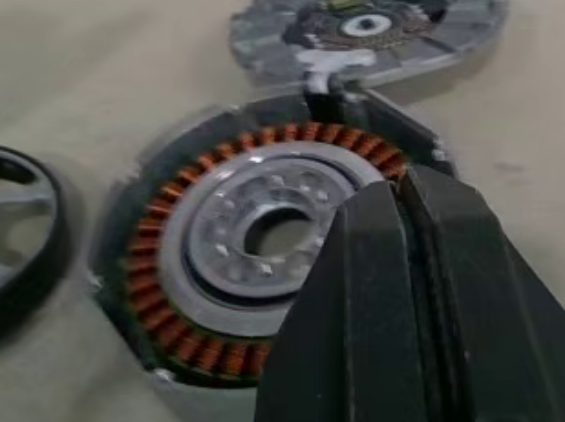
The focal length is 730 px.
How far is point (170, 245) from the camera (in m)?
0.14
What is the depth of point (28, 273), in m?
0.16
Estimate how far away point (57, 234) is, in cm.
16.7
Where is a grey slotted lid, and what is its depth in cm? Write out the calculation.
Location: (377, 21)
Endpoints: (230, 22), (505, 18)
Size in pixels = sqrt((505 - 230)**2 + (22 - 18)**2) = 275 px
Actual size ~ 8.1 cm
Depth = focal length * actual size / size in pixels = 730 * 8.1 / 275 = 21.5 cm
